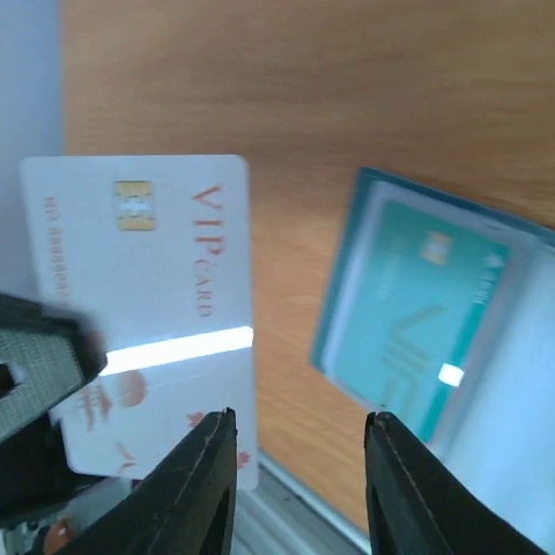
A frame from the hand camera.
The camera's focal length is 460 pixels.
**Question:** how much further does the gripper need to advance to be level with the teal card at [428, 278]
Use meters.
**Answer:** Roughly 0.082 meters

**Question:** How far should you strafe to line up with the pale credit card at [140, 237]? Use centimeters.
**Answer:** Left by 3.8 centimeters

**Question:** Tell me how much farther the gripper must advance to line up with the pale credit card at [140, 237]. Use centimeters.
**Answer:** Roughly 2.9 centimeters

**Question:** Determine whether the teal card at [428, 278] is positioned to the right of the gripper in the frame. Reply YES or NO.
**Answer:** YES

